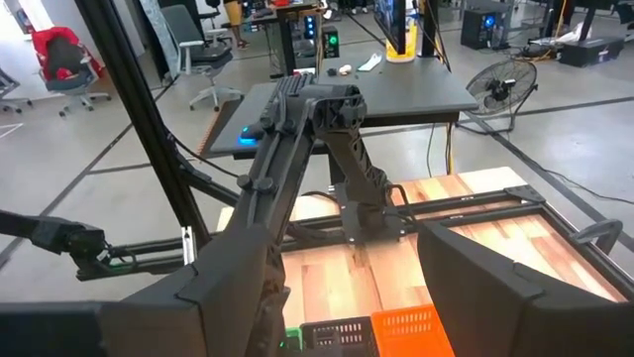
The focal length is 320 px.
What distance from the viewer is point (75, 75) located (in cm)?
437.9

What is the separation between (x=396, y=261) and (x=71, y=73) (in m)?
5.39

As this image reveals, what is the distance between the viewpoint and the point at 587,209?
182.5 cm

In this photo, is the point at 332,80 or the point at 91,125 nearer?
the point at 332,80

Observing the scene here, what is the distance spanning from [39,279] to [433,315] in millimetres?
2264

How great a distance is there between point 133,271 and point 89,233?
0.12 m

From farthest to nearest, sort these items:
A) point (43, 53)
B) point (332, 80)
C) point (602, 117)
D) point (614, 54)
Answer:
point (43, 53), point (614, 54), point (602, 117), point (332, 80)

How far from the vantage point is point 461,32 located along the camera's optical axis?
526.9 cm

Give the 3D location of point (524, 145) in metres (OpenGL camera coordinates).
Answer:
(1.624, 0.274, -2.456)

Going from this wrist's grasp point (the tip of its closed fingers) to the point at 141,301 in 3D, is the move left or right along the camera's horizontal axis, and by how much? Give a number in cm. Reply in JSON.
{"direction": "left", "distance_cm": 4.1}

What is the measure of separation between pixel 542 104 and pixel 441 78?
2.62 metres

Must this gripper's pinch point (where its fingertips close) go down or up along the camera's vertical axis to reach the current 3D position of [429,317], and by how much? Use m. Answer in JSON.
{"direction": "down", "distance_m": 0.196}

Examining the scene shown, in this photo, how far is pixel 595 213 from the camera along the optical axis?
1789mm

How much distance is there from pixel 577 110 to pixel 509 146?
3.047 feet

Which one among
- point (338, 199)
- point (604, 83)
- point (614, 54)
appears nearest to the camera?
point (338, 199)

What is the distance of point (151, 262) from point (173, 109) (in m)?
3.74

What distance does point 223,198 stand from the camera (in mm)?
600

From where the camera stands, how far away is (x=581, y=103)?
2878 millimetres

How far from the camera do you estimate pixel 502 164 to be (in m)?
2.29

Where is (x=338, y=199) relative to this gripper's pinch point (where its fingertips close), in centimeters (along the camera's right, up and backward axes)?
(4.8, -2.8, -67.5)

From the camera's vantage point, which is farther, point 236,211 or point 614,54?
point 614,54

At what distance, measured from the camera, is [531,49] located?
3983 millimetres

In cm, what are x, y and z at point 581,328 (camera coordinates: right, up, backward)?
(4.1, -2.3, -4.9)

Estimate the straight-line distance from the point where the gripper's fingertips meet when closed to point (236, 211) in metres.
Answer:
0.19

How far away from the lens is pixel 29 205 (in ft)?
8.37

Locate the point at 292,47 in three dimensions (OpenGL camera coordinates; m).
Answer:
(-0.253, 1.574, -3.774)
